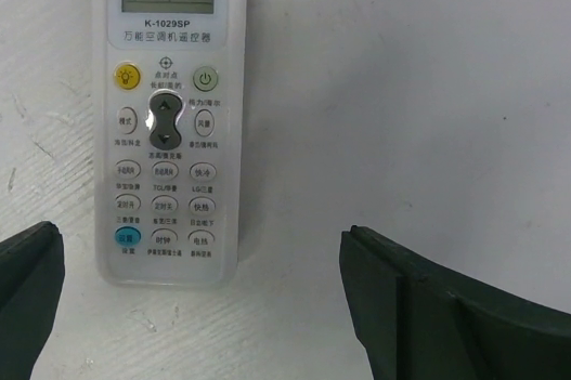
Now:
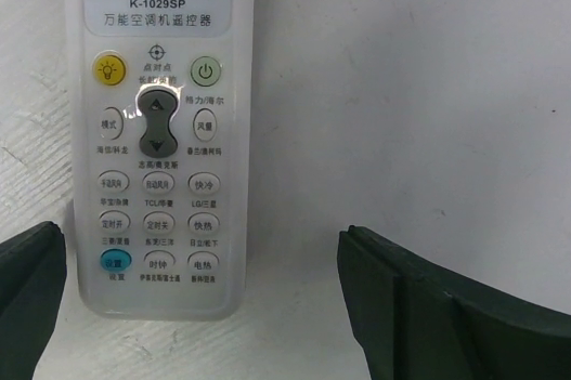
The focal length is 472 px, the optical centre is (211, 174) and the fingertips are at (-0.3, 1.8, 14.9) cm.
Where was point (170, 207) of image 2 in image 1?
[174, 191]
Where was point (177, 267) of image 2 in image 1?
[179, 243]
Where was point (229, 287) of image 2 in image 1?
[222, 261]
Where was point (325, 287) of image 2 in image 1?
[310, 267]
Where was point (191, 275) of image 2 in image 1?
[190, 250]
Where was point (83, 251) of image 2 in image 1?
[101, 228]
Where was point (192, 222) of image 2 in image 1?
[192, 204]
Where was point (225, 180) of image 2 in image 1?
[221, 169]
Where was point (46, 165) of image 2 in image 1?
[70, 157]
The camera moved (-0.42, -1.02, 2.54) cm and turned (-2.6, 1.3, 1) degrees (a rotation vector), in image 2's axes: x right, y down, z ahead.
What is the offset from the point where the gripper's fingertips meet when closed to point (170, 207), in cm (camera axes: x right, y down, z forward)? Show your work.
In image 1: (174, 191)
Lens distortion: small
Corrected for the turn = (174, 191) rotated by (2.6, -1.3, -1) degrees = (163, 170)
Shift in y = 170 - 207 = -37 px
Pixels from centre = 170 - 174 = -4 px
Depth = (focal length * move down - pixels from centre * move ahead) / shift = (472 * (-1.02) - (-4) * 2.54) / (-37) = (-481.44 - (-10.16)) / (-37) = -471.28 / (-37) = 12.7 cm
Right of the camera = (x - centre x) * depth / focal length = (170 - 211) * 12.7 / 472 = -1.1 cm
Down from the camera = (y - centre y) * depth / focal length = (207 - 174) * 12.7 / 472 = 0.9 cm
From the fingertips = (right, down, depth) - fingertips = (-1.1, 0.9, 12.7) - (-0.3, 1.8, 14.9) = (-0.8, -0.9, -2.2) cm
Would the fingertips close on that exact spot? no
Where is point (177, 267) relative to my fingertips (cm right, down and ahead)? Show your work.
In image 1: (179, 243)
Lens distortion: small
Corrected for the turn = (179, 243) rotated by (2.6, -1.3, -1) degrees = (169, 222)
Shift in y = 222 - 267 = -45 px
Pixels from centre = 222 - 174 = 48 px
Depth = (focal length * move down - pixels from centre * move ahead) / shift = (472 * (-1.02) - 48 * 2.54) / (-45) = (-481.44 - 121.92) / (-45) = -603.36 / (-45) = 13.4 cm
Right of the camera = (x - centre x) * depth / focal length = (177 - 211) * 13.4 / 472 = -1.0 cm
Down from the camera = (y - centre y) * depth / focal length = (267 - 174) * 13.4 / 472 = 2.6 cm
From the fingertips = (right, down, depth) - fingertips = (-1.0, 2.6, 13.4) - (-0.3, 1.8, 14.9) = (-0.7, 0.8, -1.5) cm
Would the fingertips close on that exact spot? yes
